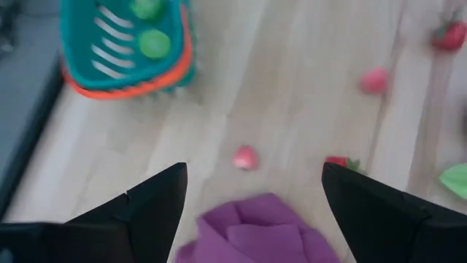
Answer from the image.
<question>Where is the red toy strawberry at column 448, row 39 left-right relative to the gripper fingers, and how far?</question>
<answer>Looks like 9.7 in to the right.</answer>
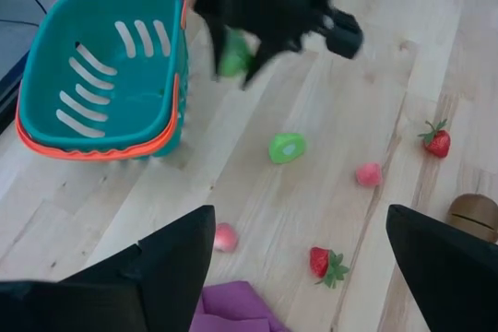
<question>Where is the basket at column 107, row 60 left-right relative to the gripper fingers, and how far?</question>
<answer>Looks like 10.2 in to the left.</answer>
